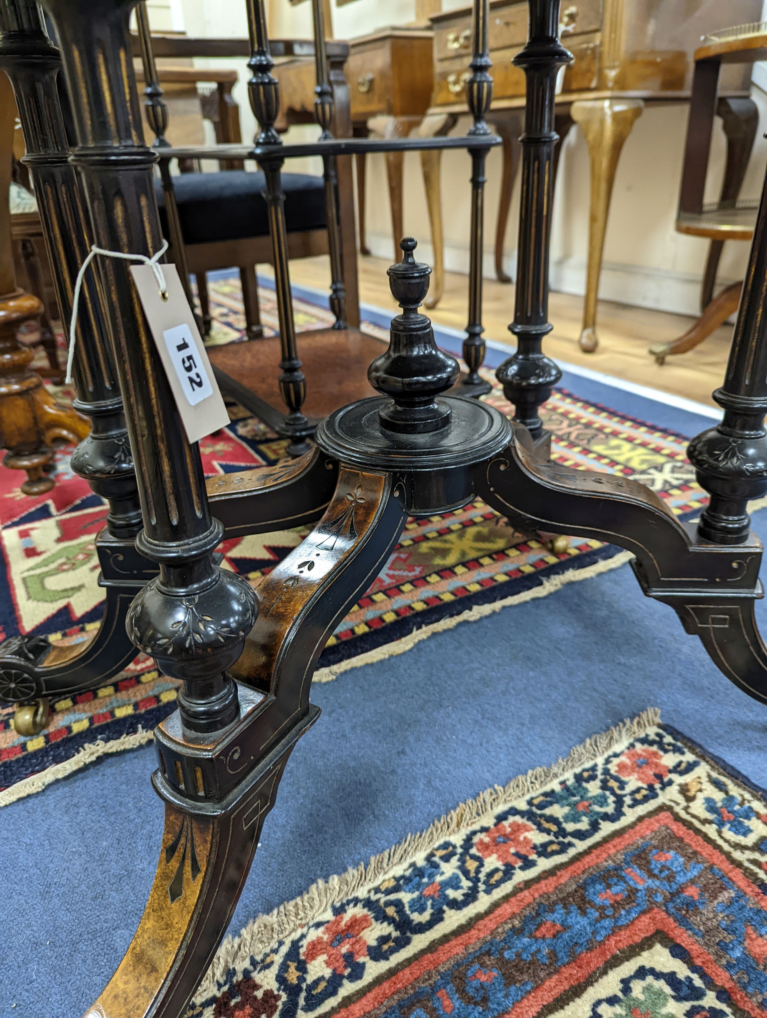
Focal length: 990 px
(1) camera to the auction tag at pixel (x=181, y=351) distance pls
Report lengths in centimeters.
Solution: 59.8
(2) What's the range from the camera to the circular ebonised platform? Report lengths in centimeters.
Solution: 81.8
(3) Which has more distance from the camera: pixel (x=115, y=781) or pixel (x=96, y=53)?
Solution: pixel (x=115, y=781)
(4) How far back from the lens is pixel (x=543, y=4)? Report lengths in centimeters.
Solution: 93.5
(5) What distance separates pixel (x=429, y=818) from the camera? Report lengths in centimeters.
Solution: 86.3
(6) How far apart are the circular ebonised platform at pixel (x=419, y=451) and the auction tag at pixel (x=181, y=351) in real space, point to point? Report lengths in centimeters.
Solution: 27.1
